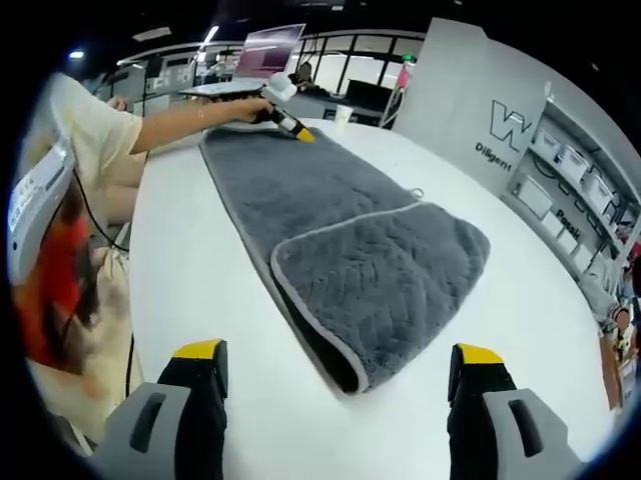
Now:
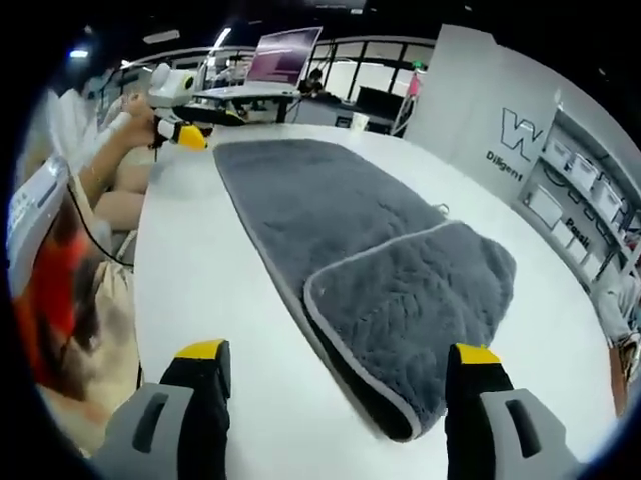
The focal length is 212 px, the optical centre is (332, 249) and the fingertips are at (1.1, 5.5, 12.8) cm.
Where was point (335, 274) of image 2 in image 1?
[300, 243]
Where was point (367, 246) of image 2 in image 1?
[333, 222]
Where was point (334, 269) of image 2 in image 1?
[300, 239]
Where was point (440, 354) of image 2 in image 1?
[397, 318]
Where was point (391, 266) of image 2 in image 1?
[353, 238]
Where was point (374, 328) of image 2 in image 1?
[330, 287]
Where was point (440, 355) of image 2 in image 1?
[397, 319]
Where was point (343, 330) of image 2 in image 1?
[301, 288]
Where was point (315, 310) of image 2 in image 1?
[280, 272]
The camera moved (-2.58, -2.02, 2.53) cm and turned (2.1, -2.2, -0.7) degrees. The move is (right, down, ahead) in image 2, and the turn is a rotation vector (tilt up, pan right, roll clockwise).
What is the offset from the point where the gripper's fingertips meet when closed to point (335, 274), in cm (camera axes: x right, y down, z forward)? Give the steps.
In image 1: (300, 243)
Lens distortion: small
Corrected for the turn = (300, 243) rotated by (-2.1, 2.2, 0.7) degrees = (308, 250)
Shift in x = 308 - 335 = -27 px
Pixels from centre = 308 - 332 = -24 px
Depth = (focal length * move right - pixels from centre * move ahead) / shift = (212 * (-2.58) - (-24) * 2.53) / (-27) = (-546.96 - (-60.72)) / (-27) = -486.24 / (-27) = 18.0 cm
Right of the camera = (x - centre x) * depth / focal length = (335 - 332) * 18.0 / 212 = 0.3 cm
Down from the camera = (y - centre y) * depth / focal length = (274 - 249) * 18.0 / 212 = 2.1 cm
From the fingertips = (right, down, depth) - fingertips = (0.3, 2.1, 18.0) - (1.1, 5.5, 12.8) = (-0.8, -3.4, 5.2) cm
Is that point where the fingertips would close? no
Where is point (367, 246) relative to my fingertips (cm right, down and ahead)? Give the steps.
In image 1: (333, 222)
Lens distortion: small
Corrected for the turn = (333, 222) rotated by (-2.1, 2.2, 0.7) degrees = (341, 230)
Shift in x = 341 - 367 = -26 px
Pixels from centre = 341 - 332 = 9 px
Depth = (focal length * move right - pixels from centre * move ahead) / shift = (212 * (-2.58) - 9 * 2.53) / (-26) = (-546.96 - 22.77) / (-26) = -569.73 / (-26) = 21.9 cm
Right of the camera = (x - centre x) * depth / focal length = (367 - 332) * 21.9 / 212 = 3.6 cm
Down from the camera = (y - centre y) * depth / focal length = (246 - 249) * 21.9 / 212 = -0.3 cm
From the fingertips = (right, down, depth) - fingertips = (3.6, -0.3, 21.9) - (1.1, 5.5, 12.8) = (2.5, -5.8, 9.1) cm
Is that point where the fingertips would close? no
